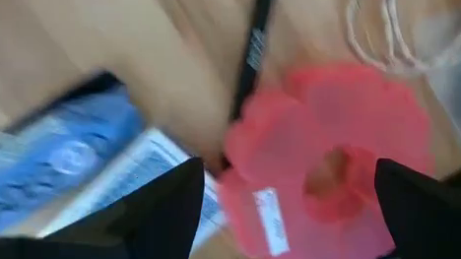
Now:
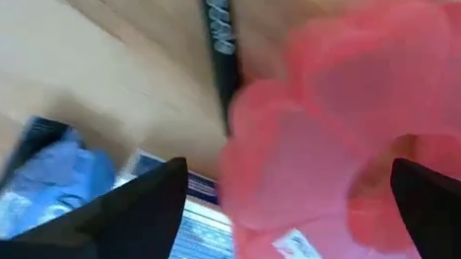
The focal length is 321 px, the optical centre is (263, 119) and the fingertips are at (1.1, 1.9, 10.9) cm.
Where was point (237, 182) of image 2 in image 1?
[246, 143]
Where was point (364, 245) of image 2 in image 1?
[310, 216]
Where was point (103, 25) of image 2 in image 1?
[176, 22]
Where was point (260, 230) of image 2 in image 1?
[247, 181]
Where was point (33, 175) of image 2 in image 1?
[84, 111]
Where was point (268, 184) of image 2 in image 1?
[266, 147]
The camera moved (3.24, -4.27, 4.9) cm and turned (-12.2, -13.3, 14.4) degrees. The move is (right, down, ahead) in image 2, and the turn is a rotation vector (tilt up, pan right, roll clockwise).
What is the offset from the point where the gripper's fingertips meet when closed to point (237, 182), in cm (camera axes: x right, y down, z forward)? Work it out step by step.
Same point in image 1: (246, 143)
Lens distortion: small
With the camera's turn undone = (246, 143) rotated by (12.2, 13.3, -14.4) degrees = (319, 69)
Shift in y = 69 - 182 = -113 px
Pixels from centre = 69 - 119 = -50 px
Depth = (focal length × move down - pixels from centre × move ahead) / shift = (321 × (-4.27) - (-50) × 4.9) / (-113) = (-1370.67 - (-245)) / (-113) = -1125.67 / (-113) = 10.0 cm
Right of the camera = (x - centre x) × depth / focal length = (237 - 263) × 10.0 / 321 = -0.8 cm
Down from the camera = (y - centre y) × depth / focal length = (182 - 119) × 10.0 / 321 = 2.0 cm
Offset = (right, down, depth) - fingertips = (-0.8, 2.0, 10.0) - (1.1, 1.9, 10.9) = (-1.9, 0.1, -0.9) cm
Would the fingertips close on that exact spot? yes
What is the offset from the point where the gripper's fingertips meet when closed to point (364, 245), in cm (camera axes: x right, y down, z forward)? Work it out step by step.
Same point in image 1: (310, 216)
Lens distortion: small
With the camera's turn undone = (310, 216) rotated by (12.2, 13.3, -14.4) degrees = (402, 125)
Shift in y = 125 - 245 = -120 px
Pixels from centre = 125 - 119 = 6 px
Depth = (focal length × move down - pixels from centre × move ahead) / shift = (321 × (-4.27) - 6 × 4.9) / (-120) = (-1370.67 - 29.4) / (-120) = -1400.07 / (-120) = 11.7 cm
Right of the camera = (x - centre x) × depth / focal length = (364 - 263) × 11.7 / 321 = 3.7 cm
Down from the camera = (y - centre y) × depth / focal length = (245 - 119) × 11.7 / 321 = 4.6 cm
Offset = (right, down, depth) - fingertips = (3.7, 4.6, 11.7) - (1.1, 1.9, 10.9) = (2.6, 2.7, 0.8) cm
Would the fingertips close on that exact spot? no
